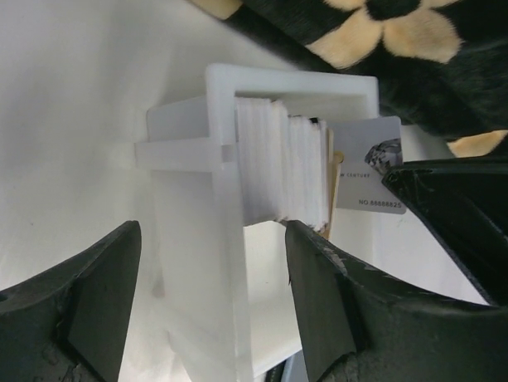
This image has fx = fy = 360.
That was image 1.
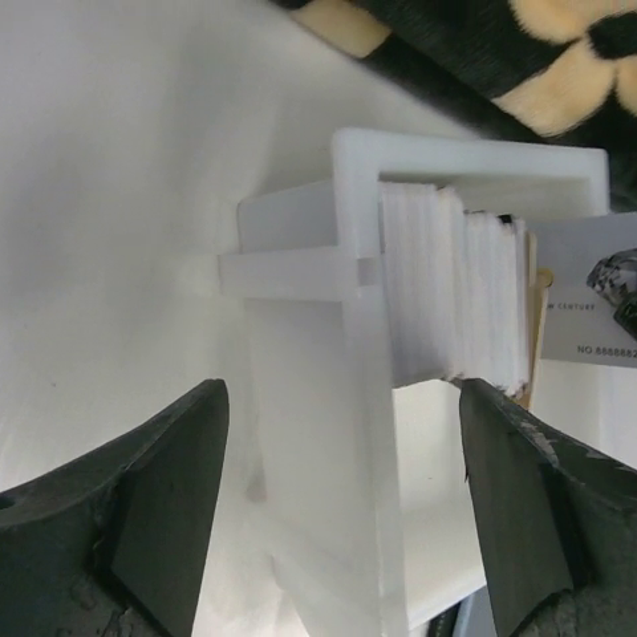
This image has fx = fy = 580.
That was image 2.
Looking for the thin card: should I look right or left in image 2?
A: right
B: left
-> A
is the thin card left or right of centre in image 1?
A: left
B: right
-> B
